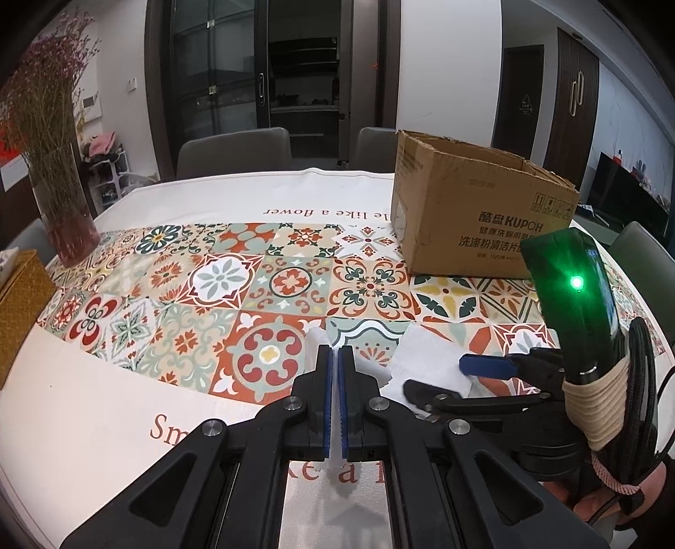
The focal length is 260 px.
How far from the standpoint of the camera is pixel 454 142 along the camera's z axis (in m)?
0.308

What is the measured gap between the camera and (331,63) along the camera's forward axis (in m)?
2.426

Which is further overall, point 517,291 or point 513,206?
point 517,291

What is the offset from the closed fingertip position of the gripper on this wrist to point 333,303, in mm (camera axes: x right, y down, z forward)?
(0, -18, 139)

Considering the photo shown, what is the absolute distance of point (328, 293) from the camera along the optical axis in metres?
0.281

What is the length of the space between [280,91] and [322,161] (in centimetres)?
127.7

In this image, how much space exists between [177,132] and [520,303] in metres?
1.984

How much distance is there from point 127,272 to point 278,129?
1.774 ft

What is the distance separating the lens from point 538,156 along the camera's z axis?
5.806 feet

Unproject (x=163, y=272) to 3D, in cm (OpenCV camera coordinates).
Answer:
(-24.1, -2.1, 30.9)

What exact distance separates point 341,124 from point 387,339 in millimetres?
1598

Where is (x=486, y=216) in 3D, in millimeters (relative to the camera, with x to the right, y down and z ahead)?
(164, -77, 239)

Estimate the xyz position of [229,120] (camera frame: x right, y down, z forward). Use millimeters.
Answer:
(-654, -1041, 1277)

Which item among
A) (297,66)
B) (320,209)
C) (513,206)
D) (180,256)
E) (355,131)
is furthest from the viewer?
(297,66)

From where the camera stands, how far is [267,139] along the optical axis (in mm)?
621

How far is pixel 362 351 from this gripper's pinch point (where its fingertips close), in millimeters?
101

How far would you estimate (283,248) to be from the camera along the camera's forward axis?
1.132 feet

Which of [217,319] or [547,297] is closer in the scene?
[547,297]

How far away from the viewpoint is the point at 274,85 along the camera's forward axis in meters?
2.698

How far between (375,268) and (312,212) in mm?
180

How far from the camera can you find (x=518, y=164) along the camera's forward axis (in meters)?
0.313

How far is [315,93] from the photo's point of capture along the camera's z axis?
2.739m

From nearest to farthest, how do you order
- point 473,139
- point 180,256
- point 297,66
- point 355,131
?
point 180,256 < point 473,139 < point 355,131 < point 297,66

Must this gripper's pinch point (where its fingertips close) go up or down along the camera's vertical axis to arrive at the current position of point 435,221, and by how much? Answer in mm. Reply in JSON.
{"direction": "up", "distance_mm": 102}

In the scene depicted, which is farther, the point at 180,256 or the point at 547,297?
the point at 180,256

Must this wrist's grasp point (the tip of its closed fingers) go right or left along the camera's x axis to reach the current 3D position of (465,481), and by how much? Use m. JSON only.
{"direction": "right", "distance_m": 0.033}

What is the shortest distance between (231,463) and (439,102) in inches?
60.97
